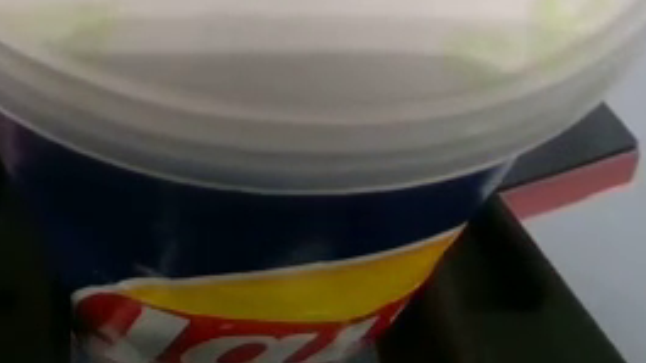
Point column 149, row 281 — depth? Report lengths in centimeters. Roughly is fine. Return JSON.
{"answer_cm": 7}
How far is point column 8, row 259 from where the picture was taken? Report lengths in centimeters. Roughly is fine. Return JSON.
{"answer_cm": 8}
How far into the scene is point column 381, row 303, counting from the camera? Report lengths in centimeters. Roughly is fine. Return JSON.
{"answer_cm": 8}
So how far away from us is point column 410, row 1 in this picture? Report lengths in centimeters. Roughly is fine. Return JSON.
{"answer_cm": 6}
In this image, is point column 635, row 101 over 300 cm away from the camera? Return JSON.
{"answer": false}
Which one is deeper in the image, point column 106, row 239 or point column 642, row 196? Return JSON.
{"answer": "point column 642, row 196"}
